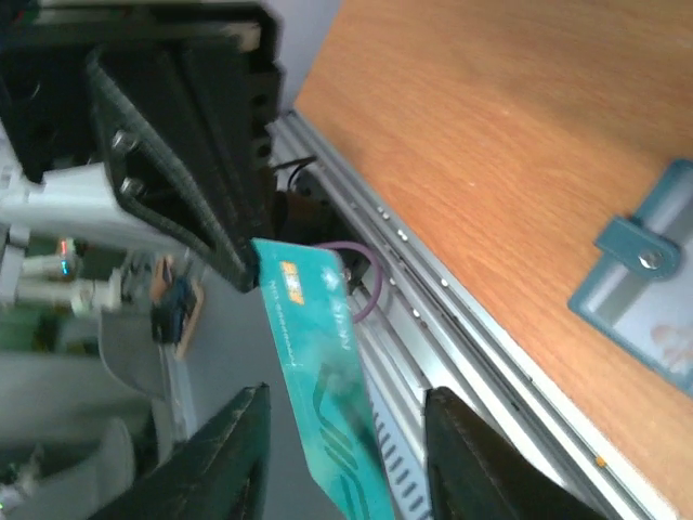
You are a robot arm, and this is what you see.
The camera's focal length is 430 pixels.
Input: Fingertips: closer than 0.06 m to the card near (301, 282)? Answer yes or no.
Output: Yes
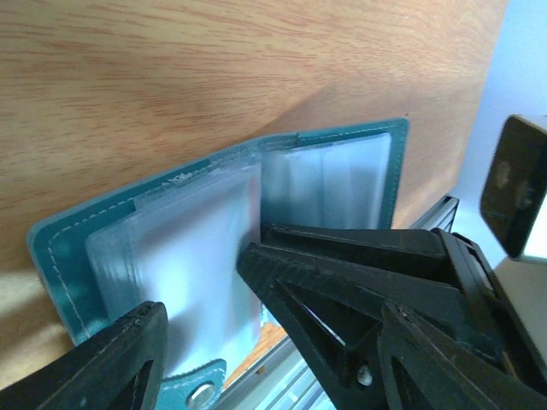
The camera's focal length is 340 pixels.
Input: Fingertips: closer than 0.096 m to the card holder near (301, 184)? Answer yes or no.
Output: Yes
